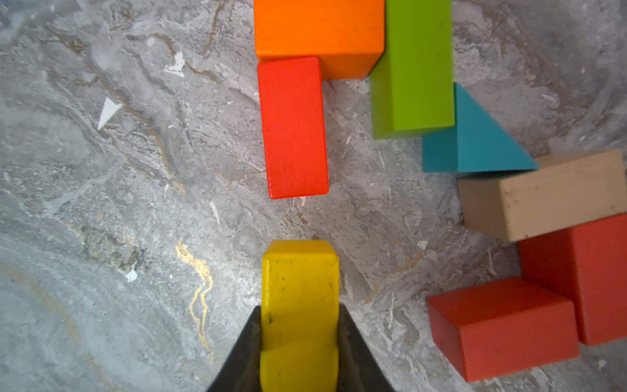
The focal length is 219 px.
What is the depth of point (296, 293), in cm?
7.5
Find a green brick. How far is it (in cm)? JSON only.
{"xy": [415, 67], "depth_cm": 10.1}
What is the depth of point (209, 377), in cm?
14.3
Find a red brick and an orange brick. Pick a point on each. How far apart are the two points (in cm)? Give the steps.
Red brick: at (293, 127), depth ≈ 10.4 cm
Orange brick: at (319, 31), depth ≈ 10.1 cm
Offset across the image ≈ 4.2 cm
Depth offset = 10.4 - 10.1 = 0.3 cm
Total distance = √(offset across the image² + depth offset²) = √(4.2² + 0.3²) = 4.2 cm
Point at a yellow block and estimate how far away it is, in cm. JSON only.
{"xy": [299, 298], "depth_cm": 7.5}
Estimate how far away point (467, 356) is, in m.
0.11
